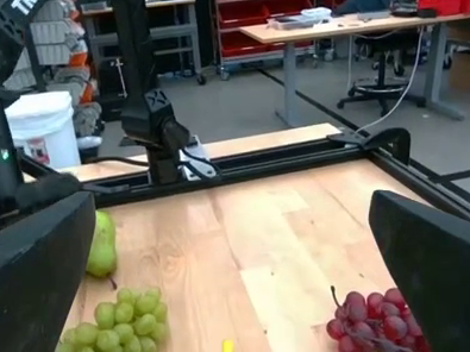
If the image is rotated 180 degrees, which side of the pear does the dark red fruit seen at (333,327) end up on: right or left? left
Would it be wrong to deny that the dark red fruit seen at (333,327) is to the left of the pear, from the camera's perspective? no
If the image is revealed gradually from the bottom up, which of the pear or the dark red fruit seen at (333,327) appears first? the dark red fruit
